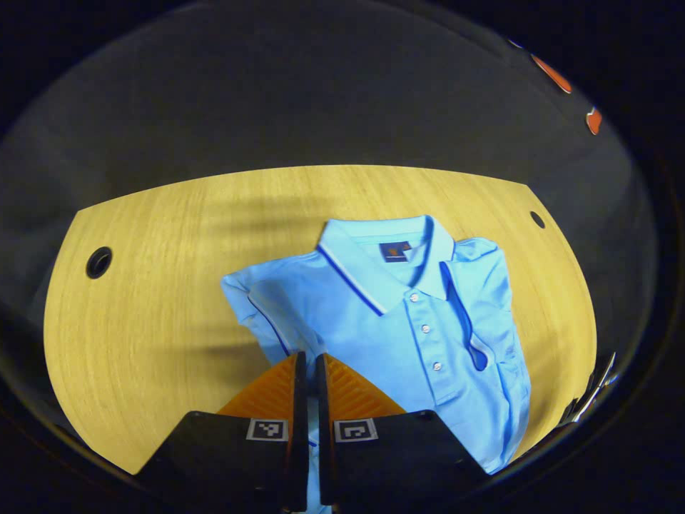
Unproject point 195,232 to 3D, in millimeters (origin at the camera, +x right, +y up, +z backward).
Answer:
(-182, 37, -242)

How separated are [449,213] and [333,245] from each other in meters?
0.209

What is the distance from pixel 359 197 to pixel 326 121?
128 mm

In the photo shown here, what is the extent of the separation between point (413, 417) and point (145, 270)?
30.3 cm

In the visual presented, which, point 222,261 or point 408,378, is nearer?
point 408,378

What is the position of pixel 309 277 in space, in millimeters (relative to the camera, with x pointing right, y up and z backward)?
(-33, -23, -227)

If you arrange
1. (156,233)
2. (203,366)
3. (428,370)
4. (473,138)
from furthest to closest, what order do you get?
(473,138), (156,233), (428,370), (203,366)

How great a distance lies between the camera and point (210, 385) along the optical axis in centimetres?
15.3

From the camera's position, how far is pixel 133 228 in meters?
0.223

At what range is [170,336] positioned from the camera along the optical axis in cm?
16.8

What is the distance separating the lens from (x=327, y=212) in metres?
0.291

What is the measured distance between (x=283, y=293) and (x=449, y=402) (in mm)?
218

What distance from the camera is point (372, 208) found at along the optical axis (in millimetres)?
308

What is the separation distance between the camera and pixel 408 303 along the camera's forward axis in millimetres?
227

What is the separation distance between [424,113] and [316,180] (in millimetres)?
192

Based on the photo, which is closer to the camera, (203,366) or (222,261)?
(203,366)

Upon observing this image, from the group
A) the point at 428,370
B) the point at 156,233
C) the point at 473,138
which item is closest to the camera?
the point at 428,370

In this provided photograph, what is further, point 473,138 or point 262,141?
point 473,138

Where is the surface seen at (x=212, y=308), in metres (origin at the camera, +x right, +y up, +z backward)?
(-0.129, -0.059, -0.197)

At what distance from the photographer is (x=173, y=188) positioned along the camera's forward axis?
0.877 ft

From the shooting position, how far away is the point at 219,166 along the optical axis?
0.257m

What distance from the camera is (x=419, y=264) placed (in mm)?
258

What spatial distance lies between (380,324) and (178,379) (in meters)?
0.211
